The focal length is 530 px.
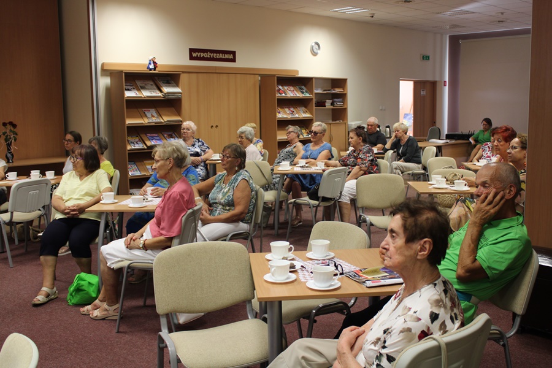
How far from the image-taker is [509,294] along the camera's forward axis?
8.86 feet

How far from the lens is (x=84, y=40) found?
27.7ft

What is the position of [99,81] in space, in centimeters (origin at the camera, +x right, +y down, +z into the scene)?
(-282, -163, 845)

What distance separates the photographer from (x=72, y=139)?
6.58m

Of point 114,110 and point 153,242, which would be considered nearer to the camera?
point 153,242

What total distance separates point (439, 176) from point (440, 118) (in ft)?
37.2

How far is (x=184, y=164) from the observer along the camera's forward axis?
414 centimetres

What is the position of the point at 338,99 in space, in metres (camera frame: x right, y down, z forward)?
(1.42, -1.93, 12.05)

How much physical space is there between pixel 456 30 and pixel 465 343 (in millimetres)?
14787

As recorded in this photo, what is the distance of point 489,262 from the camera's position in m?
2.63

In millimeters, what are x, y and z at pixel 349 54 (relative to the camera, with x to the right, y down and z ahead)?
(1766, -3086, 12656)

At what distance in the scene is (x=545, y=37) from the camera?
143 inches

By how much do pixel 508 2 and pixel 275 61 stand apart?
484 centimetres

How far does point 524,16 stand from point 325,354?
41.6 feet

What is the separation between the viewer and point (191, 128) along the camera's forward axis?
7691mm

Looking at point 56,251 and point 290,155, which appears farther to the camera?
point 290,155

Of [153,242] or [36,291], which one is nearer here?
[153,242]

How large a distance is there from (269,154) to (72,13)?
4.36m

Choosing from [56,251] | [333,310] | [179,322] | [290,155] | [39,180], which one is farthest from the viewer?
[290,155]

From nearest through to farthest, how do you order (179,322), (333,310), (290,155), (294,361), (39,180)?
(294,361) → (333,310) → (179,322) → (39,180) → (290,155)

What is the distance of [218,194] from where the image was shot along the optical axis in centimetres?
470

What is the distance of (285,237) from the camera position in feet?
21.2

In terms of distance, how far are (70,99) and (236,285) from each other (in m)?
7.31
